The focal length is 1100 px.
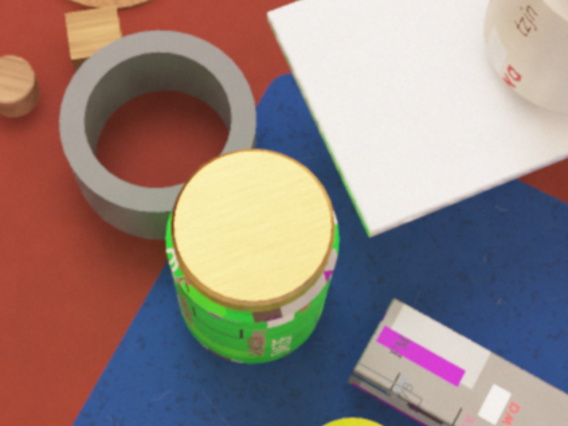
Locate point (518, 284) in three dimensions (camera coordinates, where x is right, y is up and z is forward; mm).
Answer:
(126, -38, 596)

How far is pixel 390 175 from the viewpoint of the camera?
52.0 centimetres

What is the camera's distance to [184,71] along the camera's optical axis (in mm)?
598

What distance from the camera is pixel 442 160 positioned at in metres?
0.524

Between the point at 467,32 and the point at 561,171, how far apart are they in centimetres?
11.7

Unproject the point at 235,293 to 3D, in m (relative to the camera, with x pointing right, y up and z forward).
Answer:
(-0.020, -0.034, 0.464)

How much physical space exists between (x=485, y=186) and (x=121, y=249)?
7.86 inches

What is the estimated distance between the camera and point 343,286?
1.943 ft

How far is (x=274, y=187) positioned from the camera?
1.571 ft

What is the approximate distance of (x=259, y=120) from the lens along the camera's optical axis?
621 mm

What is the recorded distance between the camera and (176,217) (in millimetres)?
473

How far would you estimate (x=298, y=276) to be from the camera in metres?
0.467

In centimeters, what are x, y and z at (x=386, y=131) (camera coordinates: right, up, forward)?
(4.9, 3.9, 52.7)

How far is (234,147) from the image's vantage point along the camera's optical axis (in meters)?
0.564
